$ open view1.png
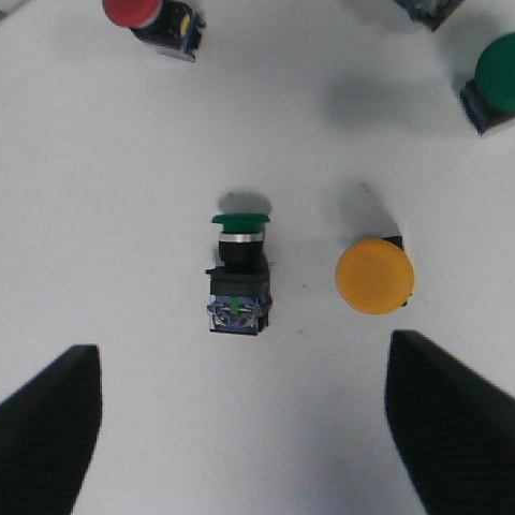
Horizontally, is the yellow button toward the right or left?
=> Right
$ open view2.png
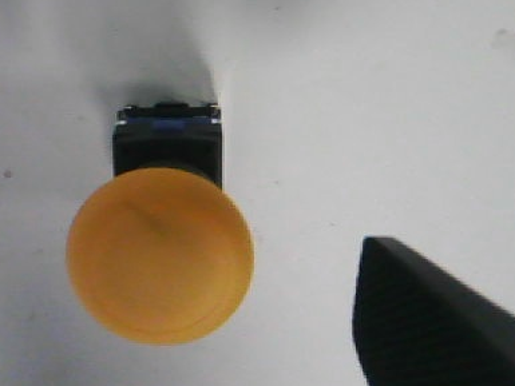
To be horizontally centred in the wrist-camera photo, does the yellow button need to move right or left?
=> Right
